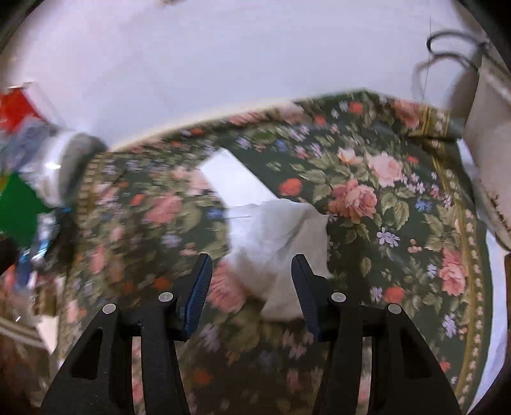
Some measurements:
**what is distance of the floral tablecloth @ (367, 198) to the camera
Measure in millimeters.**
194 mm

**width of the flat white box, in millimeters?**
48 mm

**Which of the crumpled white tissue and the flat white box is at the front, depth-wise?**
the crumpled white tissue

